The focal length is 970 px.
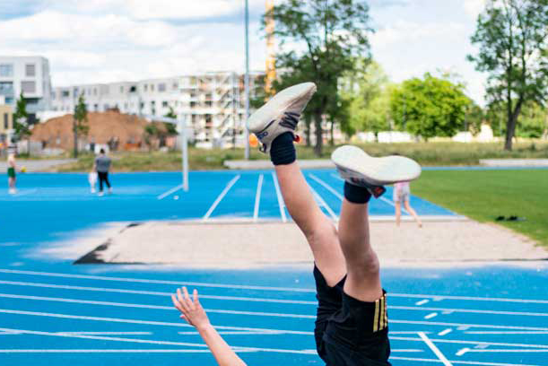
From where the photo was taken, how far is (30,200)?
33241mm

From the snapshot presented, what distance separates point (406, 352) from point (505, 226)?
12741 mm

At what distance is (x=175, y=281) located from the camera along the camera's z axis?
46.8ft

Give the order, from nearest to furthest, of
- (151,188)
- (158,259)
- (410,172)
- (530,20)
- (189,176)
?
(410,172)
(158,259)
(151,188)
(189,176)
(530,20)

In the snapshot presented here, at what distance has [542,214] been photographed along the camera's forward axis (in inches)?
1004

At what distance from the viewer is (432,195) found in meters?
34.2

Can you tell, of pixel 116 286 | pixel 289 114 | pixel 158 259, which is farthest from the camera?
pixel 158 259

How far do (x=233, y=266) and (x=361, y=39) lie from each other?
60.2 m

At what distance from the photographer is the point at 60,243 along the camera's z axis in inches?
771

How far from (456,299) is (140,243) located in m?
7.84

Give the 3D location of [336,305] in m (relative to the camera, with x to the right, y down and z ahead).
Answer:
(0.25, 0.49, 3.89)

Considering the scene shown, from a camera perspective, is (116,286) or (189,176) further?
(189,176)

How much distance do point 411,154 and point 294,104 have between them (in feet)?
197

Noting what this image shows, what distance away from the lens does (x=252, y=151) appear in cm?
7065

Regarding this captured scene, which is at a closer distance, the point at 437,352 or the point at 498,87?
the point at 437,352

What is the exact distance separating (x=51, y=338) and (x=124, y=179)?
39.5 m

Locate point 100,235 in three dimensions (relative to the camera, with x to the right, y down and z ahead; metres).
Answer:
(-3.81, 1.15, 21.07)

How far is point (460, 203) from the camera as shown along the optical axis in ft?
98.5

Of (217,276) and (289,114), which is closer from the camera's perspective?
(289,114)

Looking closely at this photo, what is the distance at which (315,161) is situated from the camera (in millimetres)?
58737

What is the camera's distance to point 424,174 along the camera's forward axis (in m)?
51.3

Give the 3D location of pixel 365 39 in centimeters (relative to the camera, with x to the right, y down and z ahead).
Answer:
(684, -1073, 7416)

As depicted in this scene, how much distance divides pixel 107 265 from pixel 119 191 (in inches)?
905
